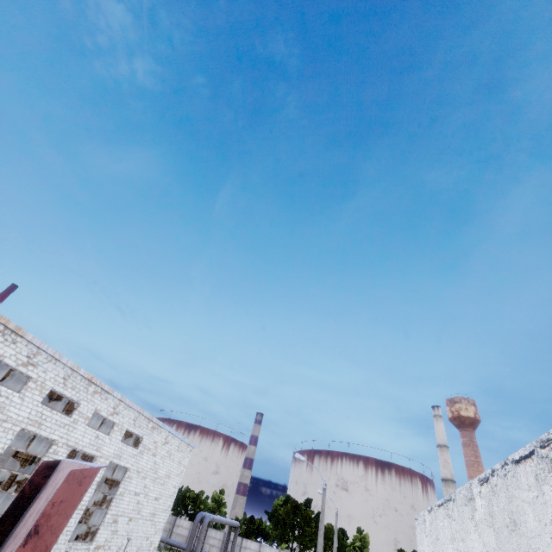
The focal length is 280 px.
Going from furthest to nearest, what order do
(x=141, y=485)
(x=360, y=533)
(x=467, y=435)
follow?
(x=467, y=435) > (x=360, y=533) > (x=141, y=485)

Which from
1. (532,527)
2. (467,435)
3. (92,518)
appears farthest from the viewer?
(467,435)

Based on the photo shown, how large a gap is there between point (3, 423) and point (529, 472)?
24398 millimetres

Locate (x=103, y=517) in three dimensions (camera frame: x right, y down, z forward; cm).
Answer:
(-1453, 2033, 2319)

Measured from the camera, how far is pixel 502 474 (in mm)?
6391

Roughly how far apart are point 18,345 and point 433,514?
24.2 meters

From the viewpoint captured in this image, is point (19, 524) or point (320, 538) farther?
point (320, 538)

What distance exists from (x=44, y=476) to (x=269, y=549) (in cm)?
4957

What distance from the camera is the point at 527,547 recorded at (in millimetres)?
5414

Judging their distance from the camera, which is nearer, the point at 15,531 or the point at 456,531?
the point at 15,531

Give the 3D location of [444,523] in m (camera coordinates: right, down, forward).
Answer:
(6.45, 9.48, 10.55)

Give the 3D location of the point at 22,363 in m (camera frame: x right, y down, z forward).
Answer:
(-15.92, 5.51, 17.36)

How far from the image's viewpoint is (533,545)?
523 cm

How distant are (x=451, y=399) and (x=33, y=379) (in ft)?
301

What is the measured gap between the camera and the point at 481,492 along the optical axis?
24.4 ft

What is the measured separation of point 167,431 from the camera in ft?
101

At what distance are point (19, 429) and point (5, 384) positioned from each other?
18884 millimetres

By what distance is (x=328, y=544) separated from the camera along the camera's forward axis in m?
43.1

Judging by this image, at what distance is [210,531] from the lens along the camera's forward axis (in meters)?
42.7

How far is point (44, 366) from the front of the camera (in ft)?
60.8

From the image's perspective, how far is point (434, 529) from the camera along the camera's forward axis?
12.0m

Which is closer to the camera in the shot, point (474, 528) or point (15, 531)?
point (15, 531)

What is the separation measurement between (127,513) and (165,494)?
18.5ft
